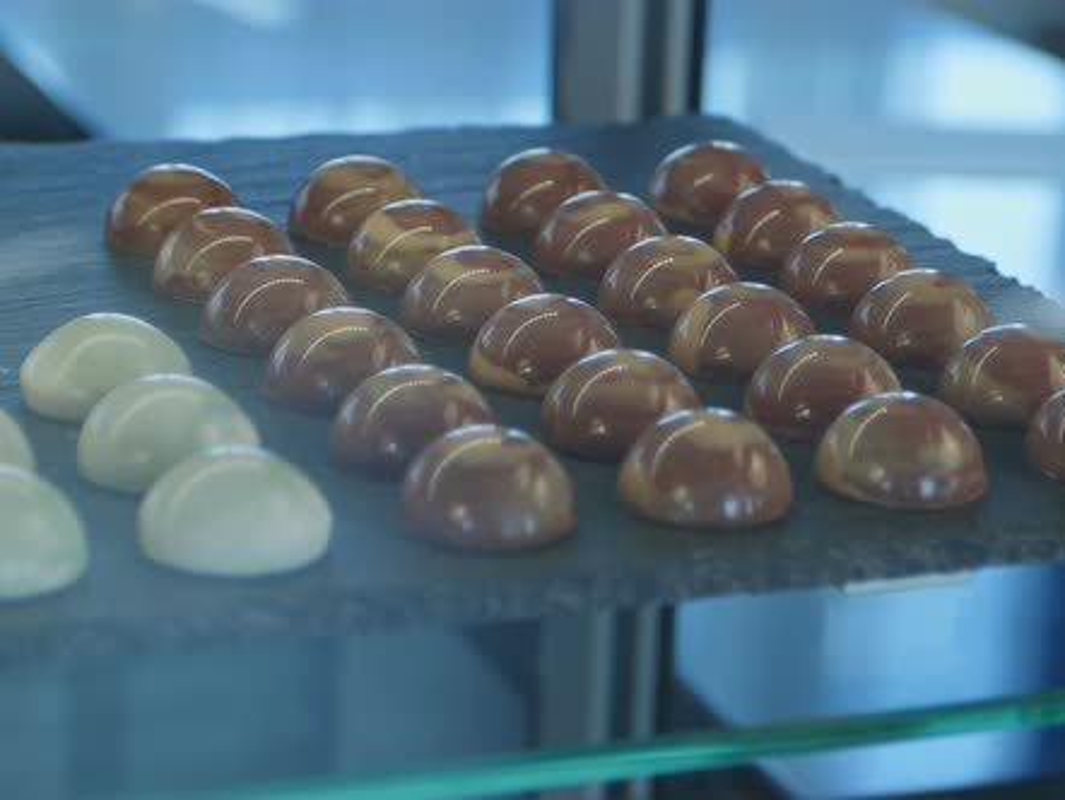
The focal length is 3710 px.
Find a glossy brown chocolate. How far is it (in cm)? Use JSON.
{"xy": [487, 492], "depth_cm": 60.6}
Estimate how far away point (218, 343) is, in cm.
71.3
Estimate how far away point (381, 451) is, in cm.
63.8
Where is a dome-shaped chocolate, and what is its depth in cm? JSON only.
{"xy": [707, 473], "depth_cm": 61.9}
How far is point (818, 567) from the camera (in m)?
0.613
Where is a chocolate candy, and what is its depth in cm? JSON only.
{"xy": [234, 516], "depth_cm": 59.0}
